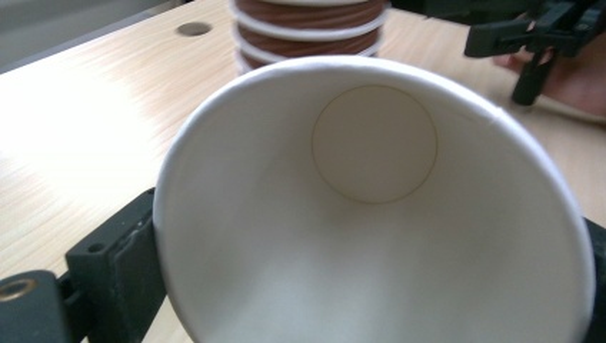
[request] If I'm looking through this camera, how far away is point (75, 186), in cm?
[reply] 24.4 cm
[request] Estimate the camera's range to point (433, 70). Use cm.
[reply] 38.7 cm
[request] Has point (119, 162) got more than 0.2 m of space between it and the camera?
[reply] Yes
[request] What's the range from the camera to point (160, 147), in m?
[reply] 0.278 m
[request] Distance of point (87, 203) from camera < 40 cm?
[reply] Yes
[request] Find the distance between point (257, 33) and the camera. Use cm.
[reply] 15.6 cm
